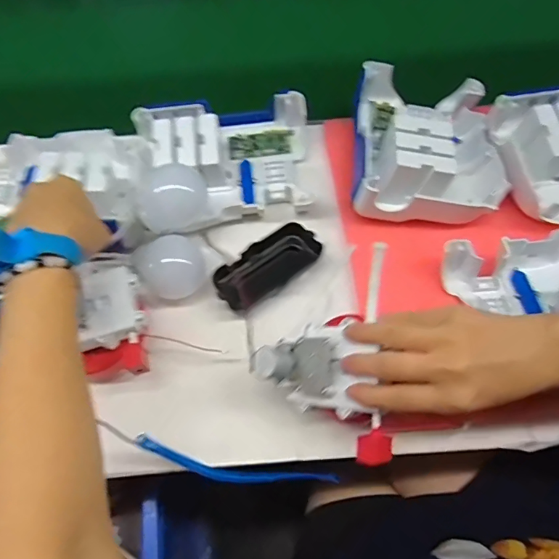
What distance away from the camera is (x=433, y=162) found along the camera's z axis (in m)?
0.428

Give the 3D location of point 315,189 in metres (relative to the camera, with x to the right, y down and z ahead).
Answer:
(0.040, -0.100, 0.503)

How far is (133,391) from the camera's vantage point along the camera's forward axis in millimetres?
396

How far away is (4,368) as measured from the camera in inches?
10.32

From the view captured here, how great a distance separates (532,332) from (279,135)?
0.355 metres

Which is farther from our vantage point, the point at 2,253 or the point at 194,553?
the point at 194,553

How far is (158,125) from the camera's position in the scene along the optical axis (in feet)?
1.549

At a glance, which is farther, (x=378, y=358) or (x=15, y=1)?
(x=15, y=1)

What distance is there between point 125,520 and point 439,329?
520 millimetres

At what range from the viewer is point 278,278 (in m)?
0.448

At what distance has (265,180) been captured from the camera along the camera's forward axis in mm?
497

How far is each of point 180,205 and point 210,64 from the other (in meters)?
0.491

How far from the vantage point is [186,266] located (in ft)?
1.402

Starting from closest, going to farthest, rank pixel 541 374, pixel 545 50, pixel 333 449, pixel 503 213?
pixel 541 374, pixel 333 449, pixel 503 213, pixel 545 50

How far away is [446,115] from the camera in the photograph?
52.4cm

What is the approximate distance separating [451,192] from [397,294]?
135 millimetres

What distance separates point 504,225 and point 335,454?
0.923ft

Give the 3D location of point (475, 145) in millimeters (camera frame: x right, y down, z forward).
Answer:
(208, -142, 481)

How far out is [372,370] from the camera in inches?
11.90

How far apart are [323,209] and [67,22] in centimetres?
63.6

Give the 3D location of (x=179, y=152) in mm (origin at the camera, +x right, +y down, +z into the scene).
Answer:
(-102, -129, 463)

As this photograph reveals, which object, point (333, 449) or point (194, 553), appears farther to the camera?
point (194, 553)

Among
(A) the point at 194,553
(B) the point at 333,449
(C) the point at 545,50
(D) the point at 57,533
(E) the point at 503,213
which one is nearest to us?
(D) the point at 57,533
